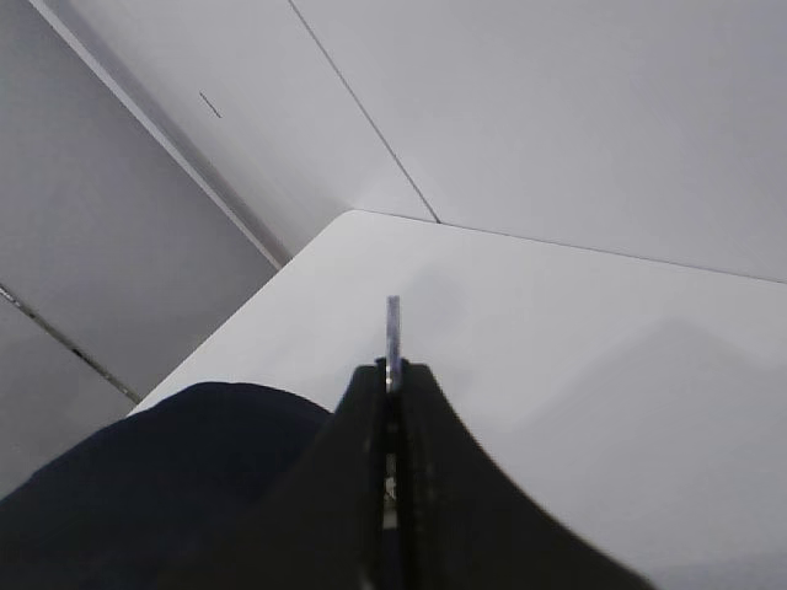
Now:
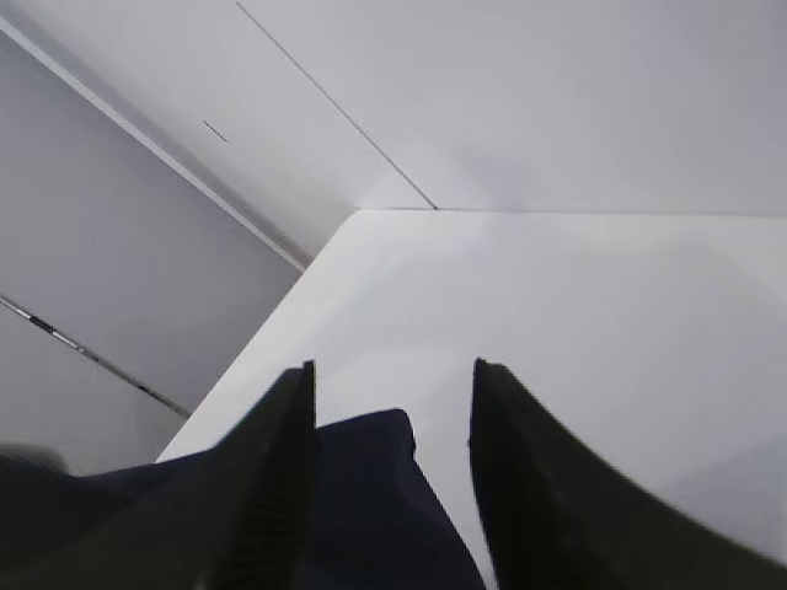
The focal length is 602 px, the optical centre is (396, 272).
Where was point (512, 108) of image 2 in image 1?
[542, 129]
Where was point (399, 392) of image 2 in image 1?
hidden
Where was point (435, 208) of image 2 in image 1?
[437, 220]
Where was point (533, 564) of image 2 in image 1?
on the gripper
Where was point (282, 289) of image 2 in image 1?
[252, 281]
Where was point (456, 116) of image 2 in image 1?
[480, 129]
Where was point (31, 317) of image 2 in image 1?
out of view
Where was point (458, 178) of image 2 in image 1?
[467, 193]
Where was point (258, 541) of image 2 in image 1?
on the gripper
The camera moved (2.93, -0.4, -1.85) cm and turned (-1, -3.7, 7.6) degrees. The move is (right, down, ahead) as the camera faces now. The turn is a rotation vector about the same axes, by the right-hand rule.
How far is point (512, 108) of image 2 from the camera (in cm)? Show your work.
Same point in image 1: (542, 129)
Lens distortion: small
Without the rotation = (542, 129) rotated by (1, 3.7, -7.6) degrees = (563, 94)
Parallax in x = 563 - 512 = 51 px
Pixels from centre = 563 - 396 = 167 px
Depth = (focal length * move right - pixels from centre * move ahead) / parallax = (602 * 2.93 - 167 * (-1.85)) / 51 = (1763.86 - (-308.95)) / 51 = 2072.81 / 51 = 40.6 cm
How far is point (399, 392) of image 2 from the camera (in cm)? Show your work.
Same point in image 1: hidden, so can't triangulate
Depth by eye ≈ 46.7 cm
